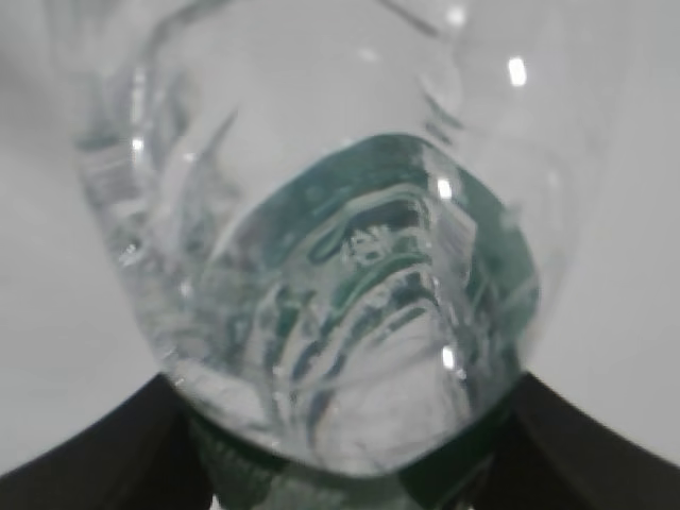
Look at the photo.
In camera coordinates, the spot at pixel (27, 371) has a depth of 207 mm.
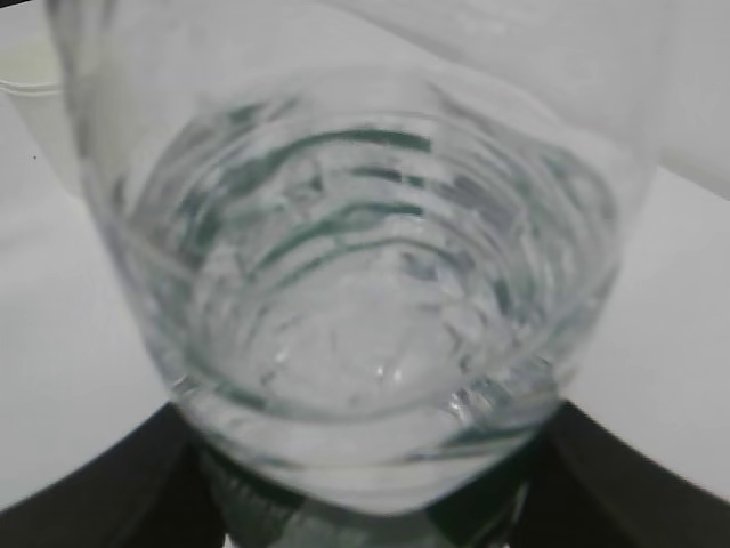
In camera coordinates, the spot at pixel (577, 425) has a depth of 87 mm.
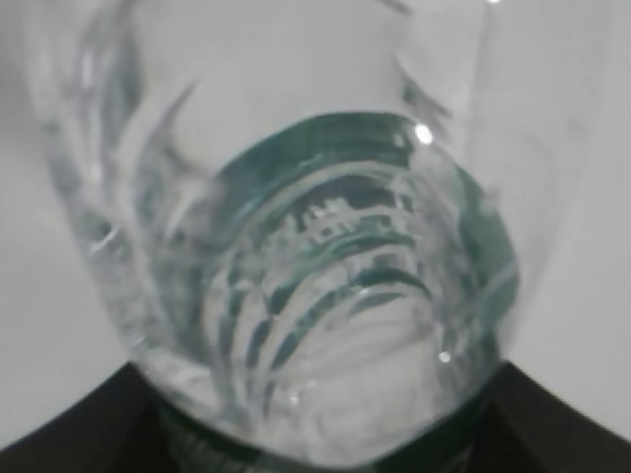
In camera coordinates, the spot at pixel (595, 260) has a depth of 385 mm.
